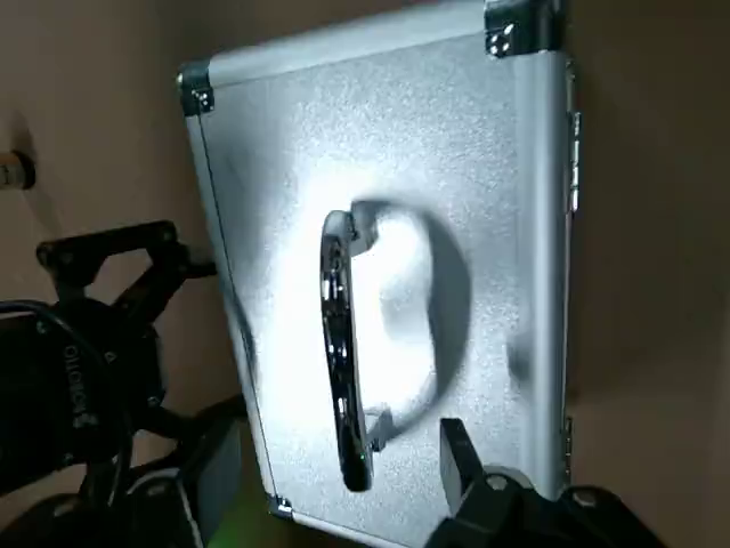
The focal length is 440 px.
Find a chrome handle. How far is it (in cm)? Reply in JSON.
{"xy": [340, 355], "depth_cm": 14.9}
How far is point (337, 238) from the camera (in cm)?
15.7
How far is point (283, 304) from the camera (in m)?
0.205
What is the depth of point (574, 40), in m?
0.257
